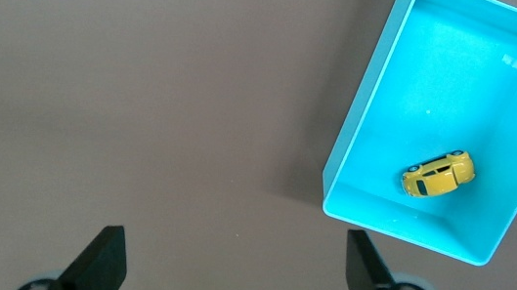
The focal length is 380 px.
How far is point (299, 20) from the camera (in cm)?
54.4
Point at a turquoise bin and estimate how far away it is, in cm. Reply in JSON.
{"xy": [469, 73], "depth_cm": 55.2}
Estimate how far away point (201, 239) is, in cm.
62.9
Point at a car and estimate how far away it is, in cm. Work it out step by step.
Position in the image: (436, 177)
Opposite edges: (403, 188), (473, 164)
Size in pixels = √((473 - 403)² + (188 - 164)²) = 74 px
Actual size ≈ 10.5 cm
Depth = focal length · actual size / size in pixels = 380 · 10.5 / 74 = 53.9 cm
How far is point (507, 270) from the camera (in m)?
0.625
